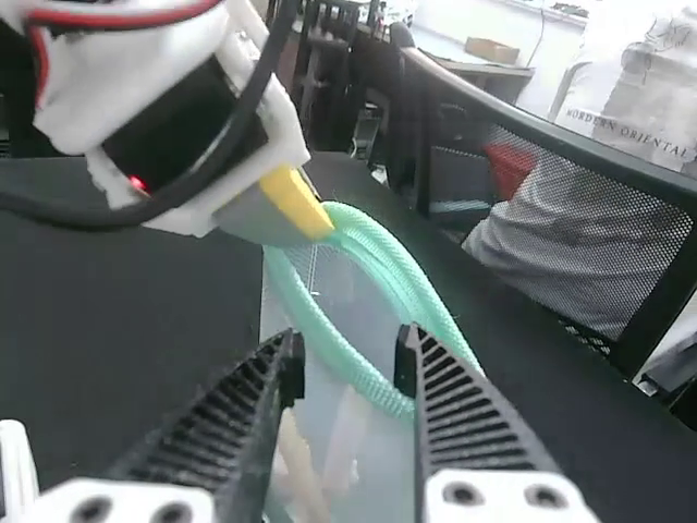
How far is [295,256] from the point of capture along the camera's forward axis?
0.566ft

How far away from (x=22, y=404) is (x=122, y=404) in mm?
59

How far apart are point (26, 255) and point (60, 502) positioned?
16.22 inches

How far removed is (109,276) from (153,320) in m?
0.064

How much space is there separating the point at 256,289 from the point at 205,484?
36.5 centimetres

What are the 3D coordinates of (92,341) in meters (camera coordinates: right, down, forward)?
(-0.181, 0.063, 0.361)

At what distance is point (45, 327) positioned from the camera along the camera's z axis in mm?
362

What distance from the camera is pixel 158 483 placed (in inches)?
3.09

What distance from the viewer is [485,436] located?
0.287 feet

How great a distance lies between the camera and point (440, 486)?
0.243 feet

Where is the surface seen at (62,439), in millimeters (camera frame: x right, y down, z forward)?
(-168, 111, 299)

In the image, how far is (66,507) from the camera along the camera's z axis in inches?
2.74

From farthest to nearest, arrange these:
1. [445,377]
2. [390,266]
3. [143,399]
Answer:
[143,399] > [390,266] > [445,377]

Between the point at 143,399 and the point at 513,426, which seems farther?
the point at 143,399

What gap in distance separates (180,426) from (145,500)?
1.8cm

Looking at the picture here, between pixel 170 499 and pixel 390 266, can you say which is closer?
pixel 170 499

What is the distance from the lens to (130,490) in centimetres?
7.4

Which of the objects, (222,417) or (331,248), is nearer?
(222,417)

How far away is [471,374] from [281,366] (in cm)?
4.2

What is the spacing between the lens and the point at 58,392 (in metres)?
0.323

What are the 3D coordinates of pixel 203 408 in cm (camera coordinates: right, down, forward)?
(-2.6, 2.9, 9.4)

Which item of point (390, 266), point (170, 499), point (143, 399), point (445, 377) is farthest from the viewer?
point (143, 399)

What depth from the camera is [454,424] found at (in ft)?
0.295
